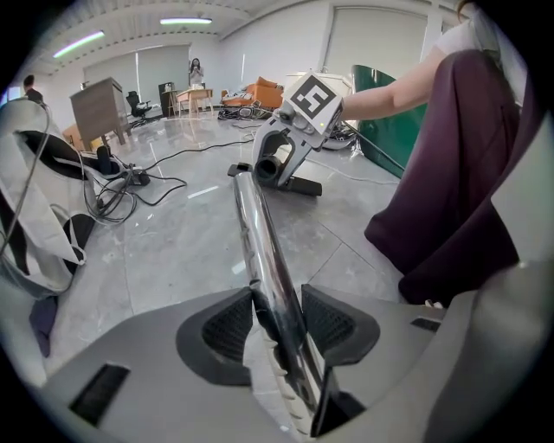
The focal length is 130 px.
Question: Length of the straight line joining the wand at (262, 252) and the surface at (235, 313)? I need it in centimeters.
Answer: 5.0 centimeters

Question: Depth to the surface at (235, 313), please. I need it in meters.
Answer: 0.068 meters

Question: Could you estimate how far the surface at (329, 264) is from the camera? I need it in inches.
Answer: 9.3 inches

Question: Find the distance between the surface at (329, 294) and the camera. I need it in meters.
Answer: 0.075 meters

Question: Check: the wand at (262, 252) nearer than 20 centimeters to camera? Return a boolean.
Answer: true

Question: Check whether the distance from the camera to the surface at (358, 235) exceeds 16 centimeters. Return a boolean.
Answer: true

